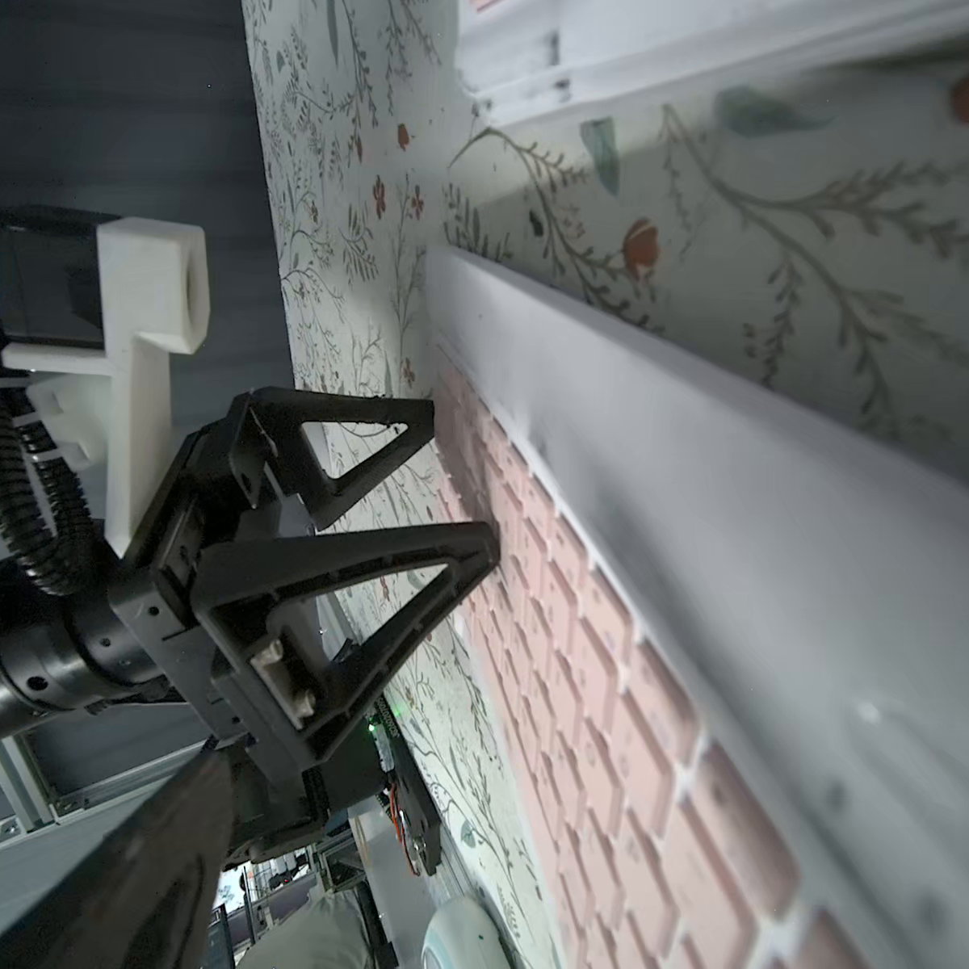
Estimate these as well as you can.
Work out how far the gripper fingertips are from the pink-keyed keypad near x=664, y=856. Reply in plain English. The gap between the jaw tips and the pink-keyed keypad near x=664, y=856 is about 42 mm.
